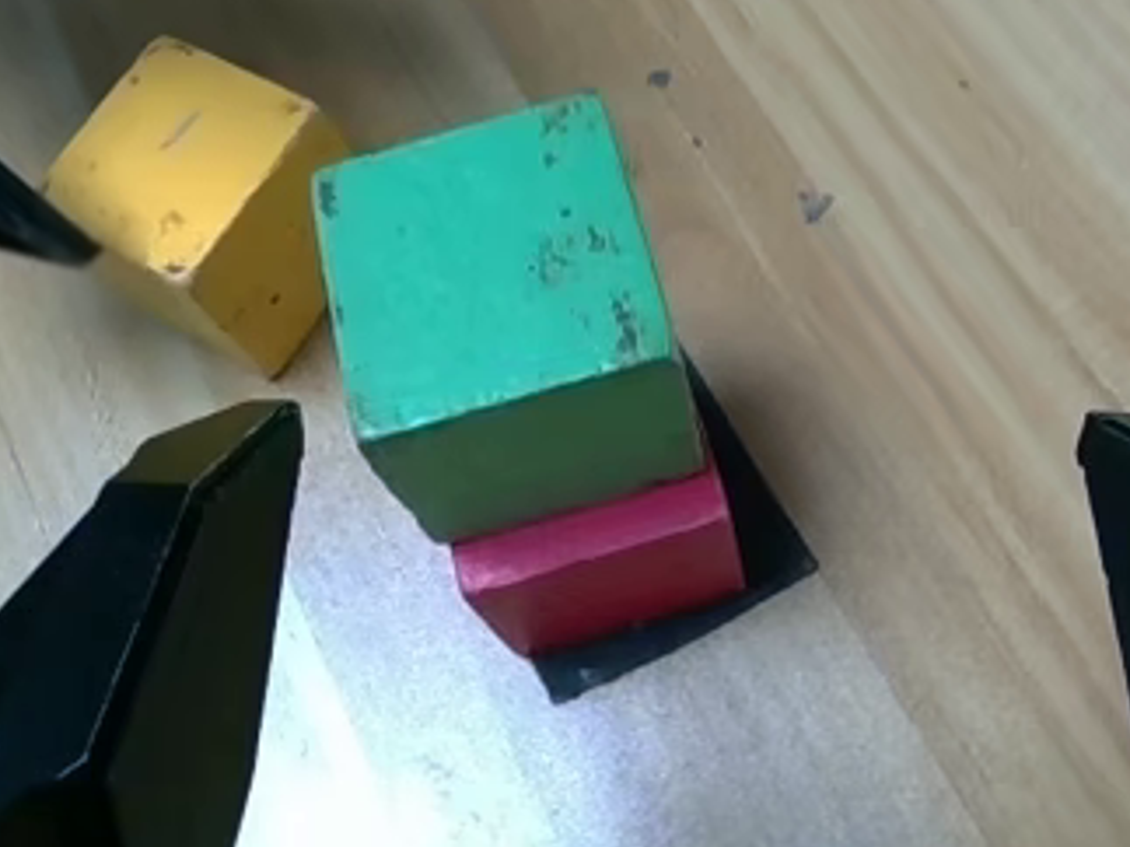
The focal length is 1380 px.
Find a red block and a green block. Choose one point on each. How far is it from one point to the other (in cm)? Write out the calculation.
Red block: pixel (589, 572), depth ~ 20.0 cm
Green block: pixel (498, 302), depth ~ 16.9 cm
Difference across the image ~ 3.9 cm
Depth difference = 20.0 - 16.9 = 3.1 cm
Total distance = sqrt(difference across the image**2 + depth difference**2) = sqrt(3.9**2 + 3.1**2) = 5.0 cm
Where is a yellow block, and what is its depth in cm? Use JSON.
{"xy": [187, 176], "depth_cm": 24.1}
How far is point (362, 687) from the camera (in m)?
0.235
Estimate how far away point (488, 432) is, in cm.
17.0
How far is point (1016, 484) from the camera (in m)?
0.230
